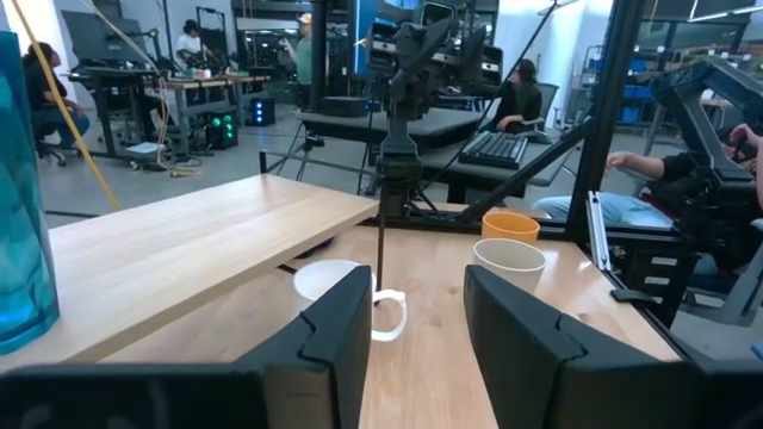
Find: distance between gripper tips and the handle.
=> About 30.4 cm.
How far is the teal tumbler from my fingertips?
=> About 22.6 cm.
